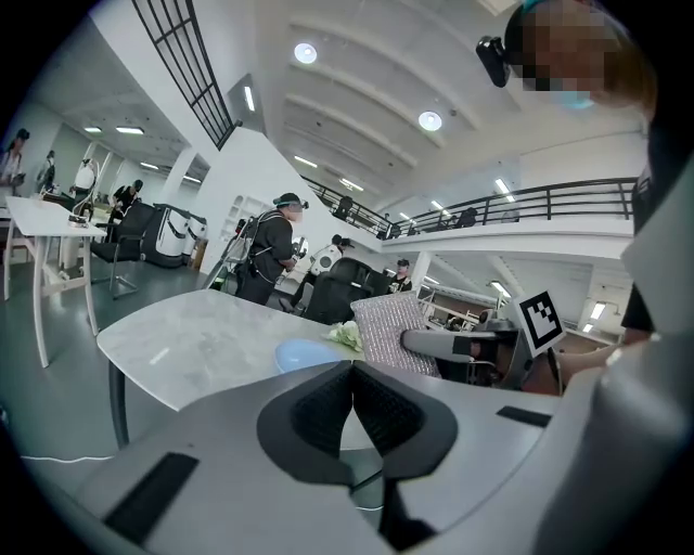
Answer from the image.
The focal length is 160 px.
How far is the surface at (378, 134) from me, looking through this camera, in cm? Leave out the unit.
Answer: 393.1
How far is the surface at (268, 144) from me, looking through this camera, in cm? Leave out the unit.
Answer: 304.9
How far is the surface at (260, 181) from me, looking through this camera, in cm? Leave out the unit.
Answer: 314.6
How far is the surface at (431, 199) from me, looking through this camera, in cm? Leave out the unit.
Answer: 442.1
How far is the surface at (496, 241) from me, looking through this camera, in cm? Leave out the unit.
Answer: 212.9
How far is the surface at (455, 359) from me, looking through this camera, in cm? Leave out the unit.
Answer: 14.1
